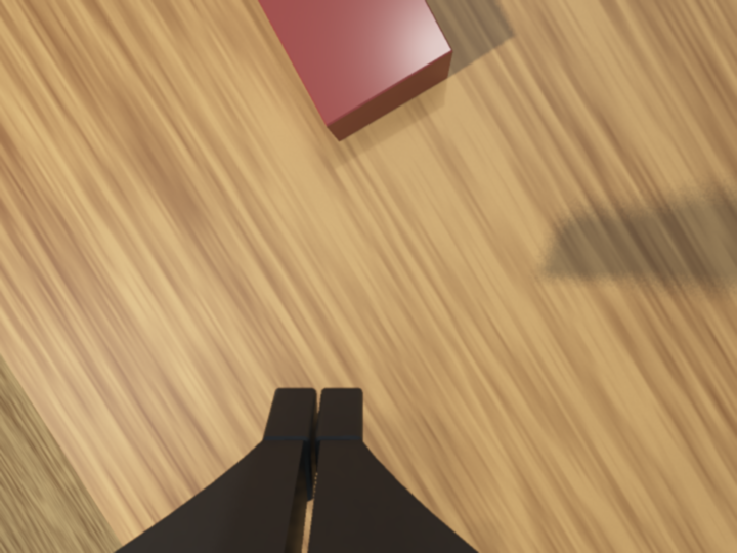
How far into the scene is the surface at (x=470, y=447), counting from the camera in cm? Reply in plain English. The distance between the lens and the surface at (x=470, y=447) is 19.3 centimetres.
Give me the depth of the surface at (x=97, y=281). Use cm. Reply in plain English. The depth of the surface at (x=97, y=281) is 20.3 centimetres.
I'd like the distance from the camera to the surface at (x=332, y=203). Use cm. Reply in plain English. From the viewpoint of this photo, the surface at (x=332, y=203) is 19.0 centimetres away.
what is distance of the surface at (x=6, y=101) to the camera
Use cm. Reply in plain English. The surface at (x=6, y=101) sits 20.0 centimetres from the camera.
